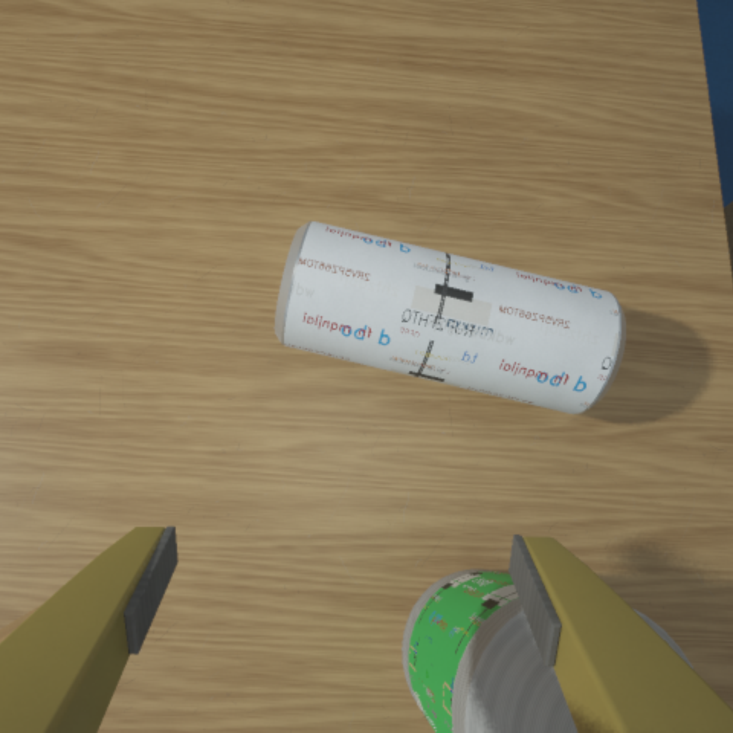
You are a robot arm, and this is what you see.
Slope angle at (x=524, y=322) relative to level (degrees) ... 10
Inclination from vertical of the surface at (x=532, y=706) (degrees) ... 36
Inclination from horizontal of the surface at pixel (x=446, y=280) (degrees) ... 12
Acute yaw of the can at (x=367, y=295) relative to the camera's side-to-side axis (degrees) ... 12
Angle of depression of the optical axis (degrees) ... 74
